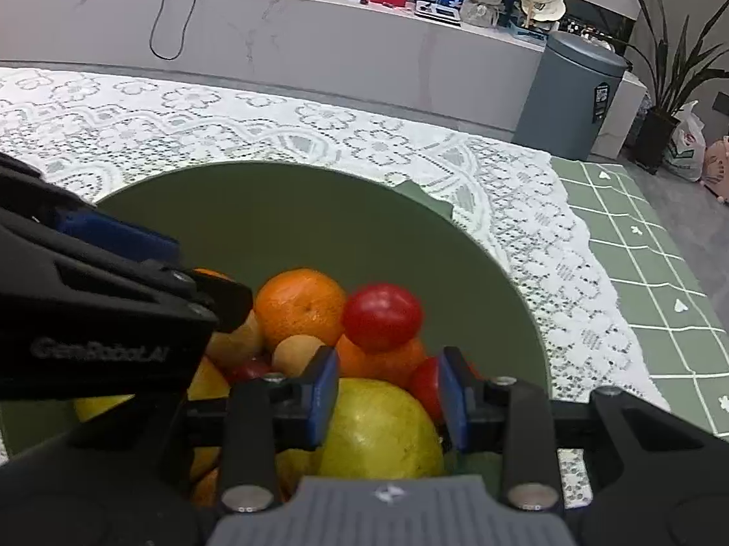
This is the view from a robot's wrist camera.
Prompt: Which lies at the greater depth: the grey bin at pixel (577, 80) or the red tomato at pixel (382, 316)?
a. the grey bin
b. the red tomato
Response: a.

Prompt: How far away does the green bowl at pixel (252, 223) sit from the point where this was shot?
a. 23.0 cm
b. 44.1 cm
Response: a.

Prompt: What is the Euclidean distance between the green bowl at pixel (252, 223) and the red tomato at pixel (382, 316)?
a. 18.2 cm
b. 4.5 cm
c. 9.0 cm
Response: c.

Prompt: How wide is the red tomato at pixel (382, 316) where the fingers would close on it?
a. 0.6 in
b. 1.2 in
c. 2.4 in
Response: b.

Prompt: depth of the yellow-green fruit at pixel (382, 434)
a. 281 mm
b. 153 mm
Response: b.

